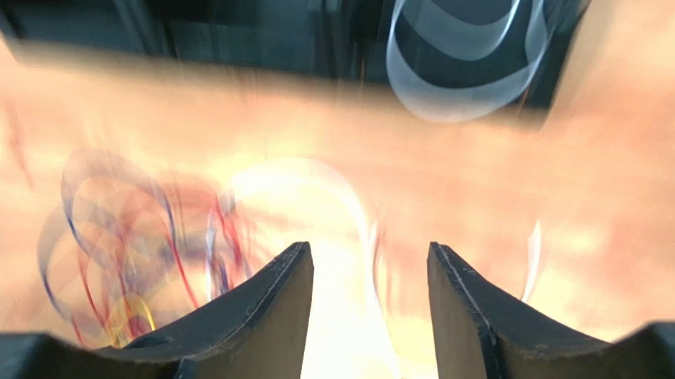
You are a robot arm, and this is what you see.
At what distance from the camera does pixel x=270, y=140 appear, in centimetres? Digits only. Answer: 31
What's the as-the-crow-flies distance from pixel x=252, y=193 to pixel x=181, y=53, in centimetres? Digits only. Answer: 10
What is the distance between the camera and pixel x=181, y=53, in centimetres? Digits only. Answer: 30
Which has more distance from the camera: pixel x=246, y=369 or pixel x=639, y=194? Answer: pixel x=639, y=194
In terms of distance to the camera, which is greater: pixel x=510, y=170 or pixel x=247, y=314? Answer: pixel x=510, y=170
